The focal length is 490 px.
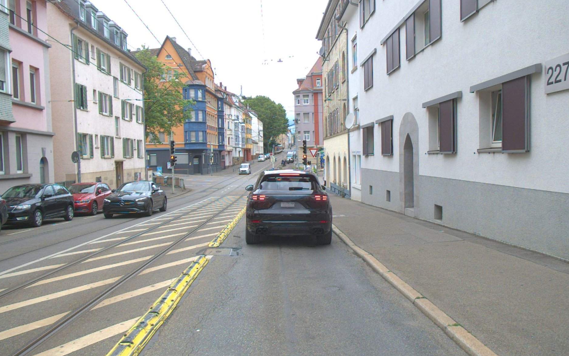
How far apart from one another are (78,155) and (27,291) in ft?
81.2

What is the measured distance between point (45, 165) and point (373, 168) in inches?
681

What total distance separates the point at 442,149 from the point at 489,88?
3082mm

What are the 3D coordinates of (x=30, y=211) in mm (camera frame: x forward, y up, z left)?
(16610, -1067, 8520)

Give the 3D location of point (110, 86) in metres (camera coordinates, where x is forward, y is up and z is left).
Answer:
(36.86, 6.54, 12.97)

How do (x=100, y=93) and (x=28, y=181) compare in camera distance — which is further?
(x=100, y=93)

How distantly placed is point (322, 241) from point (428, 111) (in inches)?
213

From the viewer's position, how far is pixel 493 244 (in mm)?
9833

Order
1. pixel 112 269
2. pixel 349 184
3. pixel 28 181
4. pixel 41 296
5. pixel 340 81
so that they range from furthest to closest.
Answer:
pixel 340 81
pixel 349 184
pixel 28 181
pixel 112 269
pixel 41 296

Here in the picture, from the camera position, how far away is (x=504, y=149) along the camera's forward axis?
9.31 meters

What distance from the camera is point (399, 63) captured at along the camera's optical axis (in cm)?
1673

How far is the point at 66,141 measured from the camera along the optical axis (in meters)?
29.9

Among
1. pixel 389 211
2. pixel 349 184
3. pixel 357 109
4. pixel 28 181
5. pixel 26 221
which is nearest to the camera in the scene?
pixel 26 221

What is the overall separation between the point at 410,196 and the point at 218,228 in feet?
21.3

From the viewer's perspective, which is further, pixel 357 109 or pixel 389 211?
pixel 357 109

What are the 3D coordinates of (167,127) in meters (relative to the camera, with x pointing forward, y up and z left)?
(50.01, 4.90, 11.83)

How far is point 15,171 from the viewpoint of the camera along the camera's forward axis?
22.8 metres

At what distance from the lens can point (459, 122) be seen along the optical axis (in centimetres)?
1169

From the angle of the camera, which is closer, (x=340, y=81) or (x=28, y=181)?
(x=28, y=181)

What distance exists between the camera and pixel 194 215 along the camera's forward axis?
21.9m

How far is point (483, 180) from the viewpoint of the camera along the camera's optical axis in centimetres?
1051

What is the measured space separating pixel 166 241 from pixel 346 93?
20.0 metres

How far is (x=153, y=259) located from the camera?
386 inches
